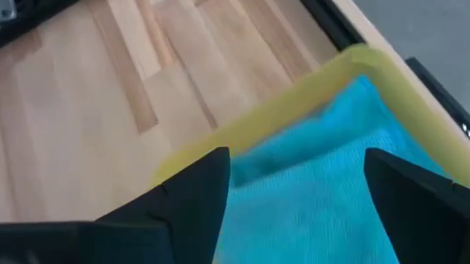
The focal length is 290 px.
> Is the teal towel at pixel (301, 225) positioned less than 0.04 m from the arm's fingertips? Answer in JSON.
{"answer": false}
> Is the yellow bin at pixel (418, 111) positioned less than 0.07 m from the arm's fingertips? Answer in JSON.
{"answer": false}
